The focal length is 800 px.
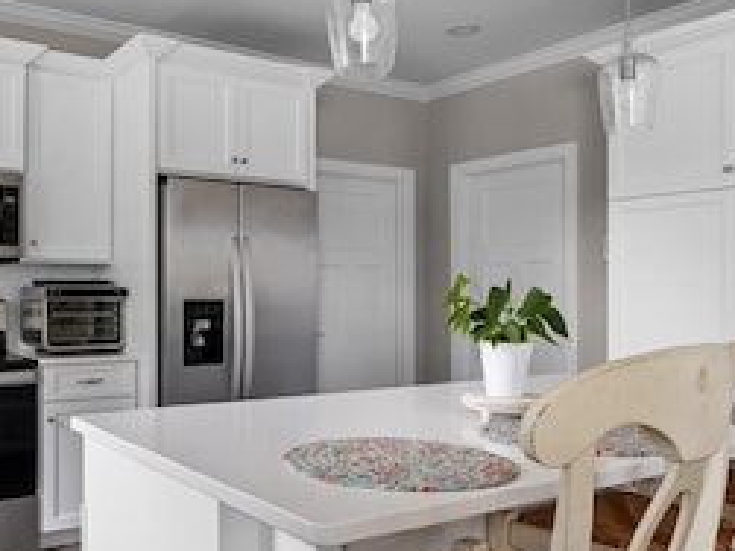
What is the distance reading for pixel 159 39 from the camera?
141 inches

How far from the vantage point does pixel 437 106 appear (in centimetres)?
557

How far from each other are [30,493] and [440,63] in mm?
3471

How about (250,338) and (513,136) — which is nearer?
(250,338)

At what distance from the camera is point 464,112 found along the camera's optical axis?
538 centimetres

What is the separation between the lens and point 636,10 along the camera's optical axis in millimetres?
4374

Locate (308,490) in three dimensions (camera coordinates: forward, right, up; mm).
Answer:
(1204, -97, -330)

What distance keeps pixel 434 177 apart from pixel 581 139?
1.13 m

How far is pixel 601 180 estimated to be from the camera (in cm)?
462

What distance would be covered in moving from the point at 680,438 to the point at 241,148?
319 cm

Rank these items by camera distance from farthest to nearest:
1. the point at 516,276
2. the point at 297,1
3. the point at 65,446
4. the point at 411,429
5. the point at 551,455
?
1. the point at 516,276
2. the point at 297,1
3. the point at 65,446
4. the point at 411,429
5. the point at 551,455

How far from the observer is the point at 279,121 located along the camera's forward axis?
412cm

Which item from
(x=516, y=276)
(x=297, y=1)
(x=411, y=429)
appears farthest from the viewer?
(x=516, y=276)

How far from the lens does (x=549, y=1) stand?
13.7 ft

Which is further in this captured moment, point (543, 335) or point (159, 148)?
point (159, 148)

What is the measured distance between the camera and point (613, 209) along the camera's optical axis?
3.97m

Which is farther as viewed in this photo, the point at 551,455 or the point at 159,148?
the point at 159,148

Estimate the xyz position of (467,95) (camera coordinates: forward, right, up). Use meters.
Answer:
(5.37, 0.58, 1.15)

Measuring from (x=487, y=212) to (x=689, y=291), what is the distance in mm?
1751

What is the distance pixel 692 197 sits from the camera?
145 inches

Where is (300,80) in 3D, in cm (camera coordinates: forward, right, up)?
(419, -38, 101)

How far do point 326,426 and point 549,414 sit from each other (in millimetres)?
949

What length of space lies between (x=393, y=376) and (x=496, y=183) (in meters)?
1.41
